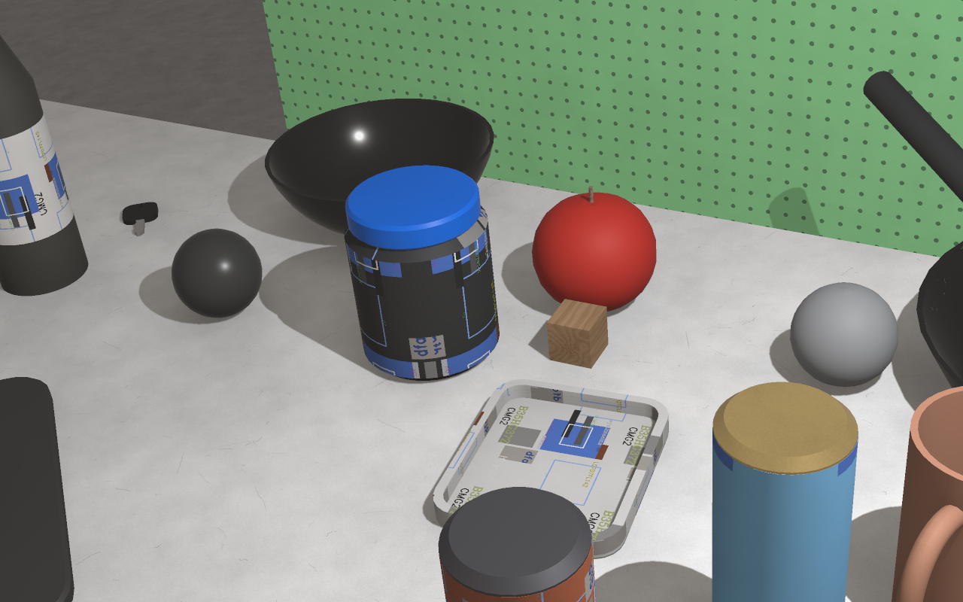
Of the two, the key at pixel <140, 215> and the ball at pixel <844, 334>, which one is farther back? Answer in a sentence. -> Of the key at pixel <140, 215> and the ball at pixel <844, 334>, the one with the larger depth is the key.
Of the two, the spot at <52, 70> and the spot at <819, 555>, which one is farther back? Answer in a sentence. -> Of the spot at <52, 70> and the spot at <819, 555>, the one with the larger depth is the spot at <52, 70>.
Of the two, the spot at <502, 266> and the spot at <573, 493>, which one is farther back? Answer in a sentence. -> Of the spot at <502, 266> and the spot at <573, 493>, the one with the larger depth is the spot at <502, 266>.
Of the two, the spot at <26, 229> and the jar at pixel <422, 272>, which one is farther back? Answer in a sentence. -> Of the spot at <26, 229> and the jar at pixel <422, 272>, the one with the larger depth is the spot at <26, 229>.
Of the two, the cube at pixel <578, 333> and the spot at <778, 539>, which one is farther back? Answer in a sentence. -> Of the cube at pixel <578, 333> and the spot at <778, 539>, the one with the larger depth is the cube at pixel <578, 333>.
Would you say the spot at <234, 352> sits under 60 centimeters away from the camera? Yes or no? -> no
